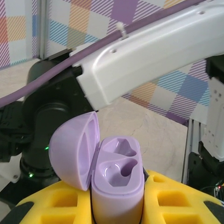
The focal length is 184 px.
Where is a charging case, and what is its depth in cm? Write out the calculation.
Pixel: (115, 182)
Opposite edges: (67, 121), (141, 212)
Apparent span = sqrt((141 - 67)**2 + (212 - 121)**2) = 117 px
Actual span ~ 4.4 cm
Depth = focal length * actual span / apparent span = 184 * 4.4 / 117 = 6.9 cm
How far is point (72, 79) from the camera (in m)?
0.167
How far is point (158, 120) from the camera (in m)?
0.684
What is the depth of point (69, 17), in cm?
75.5
